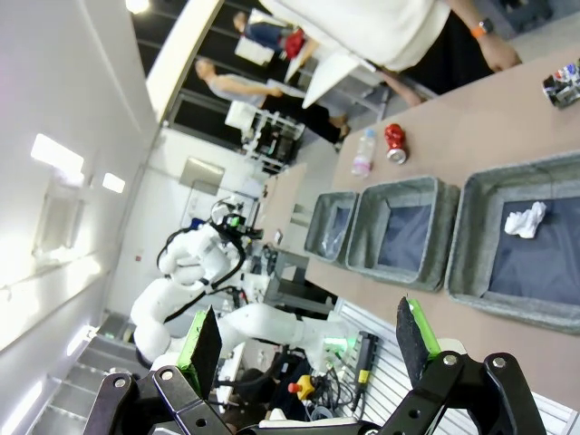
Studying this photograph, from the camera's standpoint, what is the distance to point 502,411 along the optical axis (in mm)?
72

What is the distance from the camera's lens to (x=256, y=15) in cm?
315.8

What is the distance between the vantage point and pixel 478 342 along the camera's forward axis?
48.0cm

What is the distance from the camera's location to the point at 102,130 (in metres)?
3.072

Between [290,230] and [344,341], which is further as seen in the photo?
[290,230]

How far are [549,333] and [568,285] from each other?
0.239 feet

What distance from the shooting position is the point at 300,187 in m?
2.058

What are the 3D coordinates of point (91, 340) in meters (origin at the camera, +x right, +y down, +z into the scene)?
(-2.807, 1.664, 4.011)

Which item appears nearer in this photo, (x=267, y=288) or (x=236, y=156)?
(x=267, y=288)

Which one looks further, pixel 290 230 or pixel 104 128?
pixel 104 128

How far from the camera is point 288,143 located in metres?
4.852

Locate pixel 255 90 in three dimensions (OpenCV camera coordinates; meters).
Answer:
(-0.343, -1.404, 3.303)

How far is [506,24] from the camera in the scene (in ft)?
4.928

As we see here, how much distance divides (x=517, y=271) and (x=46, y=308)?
3.400 m

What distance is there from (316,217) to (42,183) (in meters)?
2.218

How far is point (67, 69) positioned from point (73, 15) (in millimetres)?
425

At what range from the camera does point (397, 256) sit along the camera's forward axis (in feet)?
2.543
